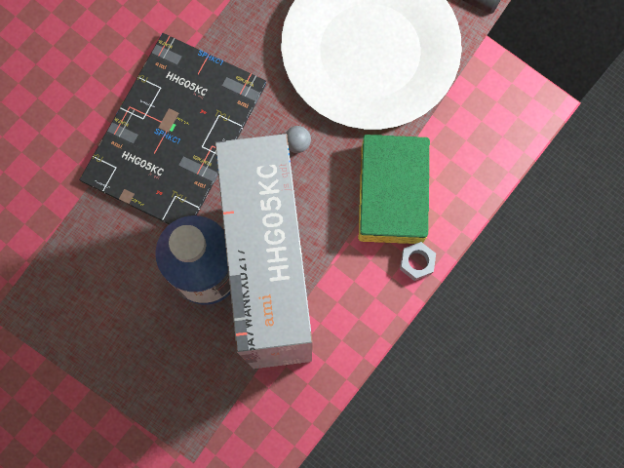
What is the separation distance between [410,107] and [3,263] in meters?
0.443

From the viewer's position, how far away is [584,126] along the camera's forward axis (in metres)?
1.888

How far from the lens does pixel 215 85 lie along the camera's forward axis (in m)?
0.913

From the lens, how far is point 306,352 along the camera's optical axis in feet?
2.446

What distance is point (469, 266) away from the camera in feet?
5.977

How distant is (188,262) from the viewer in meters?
0.754

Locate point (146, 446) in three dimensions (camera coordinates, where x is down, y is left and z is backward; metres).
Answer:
(0.204, 0.159, -0.845)

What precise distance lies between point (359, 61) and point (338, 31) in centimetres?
4.0

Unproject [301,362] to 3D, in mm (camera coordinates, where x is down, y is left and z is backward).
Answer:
(125, 10, -852)

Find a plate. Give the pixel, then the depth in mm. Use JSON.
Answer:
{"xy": [371, 58], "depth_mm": 926}

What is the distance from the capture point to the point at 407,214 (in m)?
0.856

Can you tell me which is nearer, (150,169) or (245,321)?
(245,321)

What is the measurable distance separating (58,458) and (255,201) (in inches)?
13.74

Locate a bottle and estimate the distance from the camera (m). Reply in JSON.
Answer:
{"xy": [195, 259], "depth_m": 0.747}

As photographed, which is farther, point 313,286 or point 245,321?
point 313,286

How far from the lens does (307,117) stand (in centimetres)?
91.6

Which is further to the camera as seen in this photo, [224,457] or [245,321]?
[224,457]

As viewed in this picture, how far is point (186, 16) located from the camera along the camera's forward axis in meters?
0.940

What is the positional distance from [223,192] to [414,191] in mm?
243
